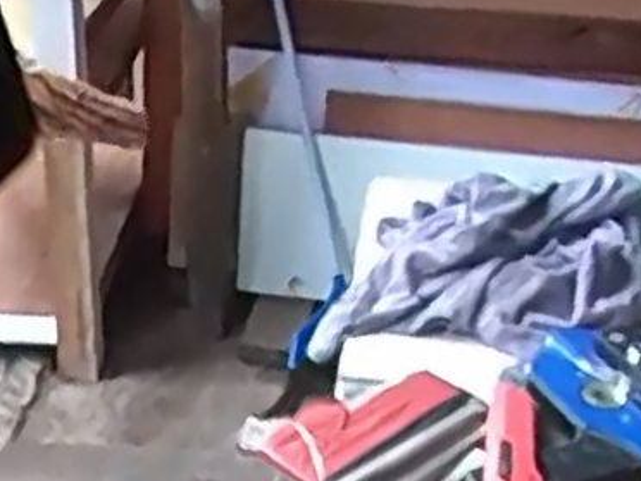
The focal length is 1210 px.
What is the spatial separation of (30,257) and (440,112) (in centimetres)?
89.3

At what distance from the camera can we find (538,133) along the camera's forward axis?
7.988 ft

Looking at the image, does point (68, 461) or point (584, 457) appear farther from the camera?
point (68, 461)

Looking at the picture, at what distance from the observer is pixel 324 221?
2596mm

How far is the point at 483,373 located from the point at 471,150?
1657mm

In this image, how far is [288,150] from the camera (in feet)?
8.808

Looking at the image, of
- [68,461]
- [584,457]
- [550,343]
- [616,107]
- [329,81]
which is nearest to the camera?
[584,457]

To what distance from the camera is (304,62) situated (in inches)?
102.39

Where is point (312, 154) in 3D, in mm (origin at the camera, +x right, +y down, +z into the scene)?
(-18, -189, 2648)

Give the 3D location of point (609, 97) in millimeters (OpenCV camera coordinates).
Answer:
(572, -285, 2428)

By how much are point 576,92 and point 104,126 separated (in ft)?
3.642

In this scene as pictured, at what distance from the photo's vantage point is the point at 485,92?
8.153 feet

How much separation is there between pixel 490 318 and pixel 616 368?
0.117m

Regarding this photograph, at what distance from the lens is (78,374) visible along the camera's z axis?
247.3cm

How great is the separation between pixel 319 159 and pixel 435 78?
0.988 ft

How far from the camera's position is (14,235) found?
2.490 metres

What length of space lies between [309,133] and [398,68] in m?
0.241

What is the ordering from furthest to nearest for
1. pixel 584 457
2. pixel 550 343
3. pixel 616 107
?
pixel 616 107 → pixel 550 343 → pixel 584 457

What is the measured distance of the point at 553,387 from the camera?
833mm

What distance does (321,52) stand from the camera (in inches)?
103.63

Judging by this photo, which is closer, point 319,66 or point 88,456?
point 88,456

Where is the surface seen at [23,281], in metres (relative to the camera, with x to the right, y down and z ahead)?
(-0.614, 0.085, 2.468)

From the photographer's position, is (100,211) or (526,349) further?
(100,211)
